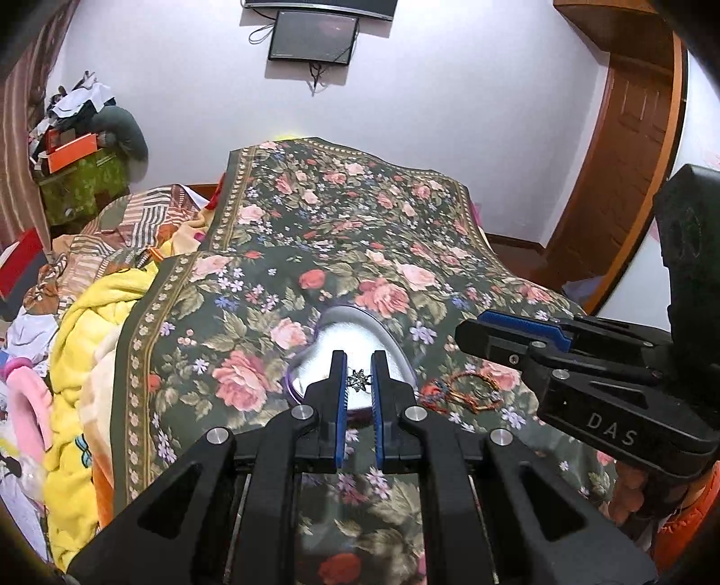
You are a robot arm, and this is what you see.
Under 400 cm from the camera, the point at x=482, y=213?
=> Yes.
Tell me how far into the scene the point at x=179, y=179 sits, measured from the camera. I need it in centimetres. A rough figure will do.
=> 125 cm.
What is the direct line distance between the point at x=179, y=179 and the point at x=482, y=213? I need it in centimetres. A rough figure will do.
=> 202 cm.
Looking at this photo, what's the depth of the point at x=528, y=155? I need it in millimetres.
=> 1528 mm.
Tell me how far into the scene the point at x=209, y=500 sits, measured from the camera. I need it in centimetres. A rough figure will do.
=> 4 cm.
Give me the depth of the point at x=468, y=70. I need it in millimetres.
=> 1121 mm.
